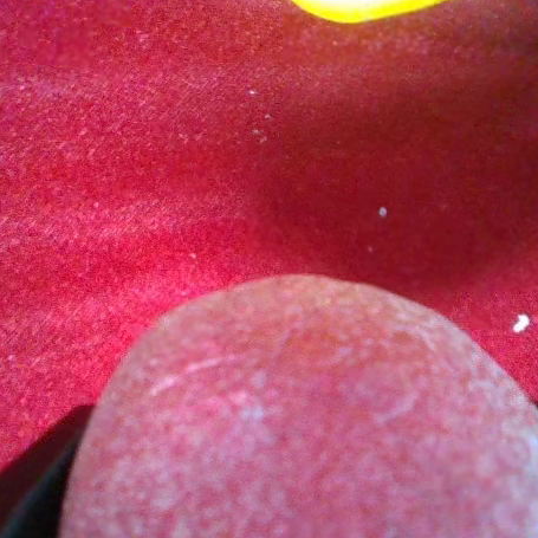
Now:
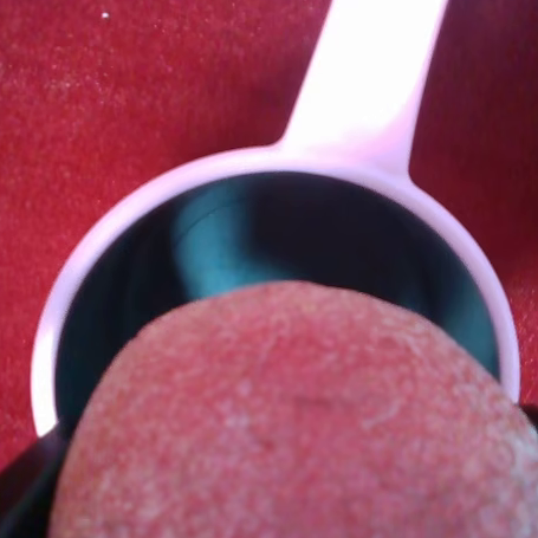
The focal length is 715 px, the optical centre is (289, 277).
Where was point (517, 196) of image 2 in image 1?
out of view
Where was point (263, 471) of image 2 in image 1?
moved
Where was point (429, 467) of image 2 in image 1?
moved
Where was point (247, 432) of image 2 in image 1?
moved
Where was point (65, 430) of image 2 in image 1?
on the gripper
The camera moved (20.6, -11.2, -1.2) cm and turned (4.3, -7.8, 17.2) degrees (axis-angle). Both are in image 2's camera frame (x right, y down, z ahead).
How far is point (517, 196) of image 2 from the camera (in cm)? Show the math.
Same point in image 1: out of view, so can't triangulate
Depth by eye ≈ 18.2 cm
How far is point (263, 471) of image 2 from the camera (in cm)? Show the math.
Same point in image 1: it moved, so can't triangulate
Depth by eye ≈ 7.7 cm
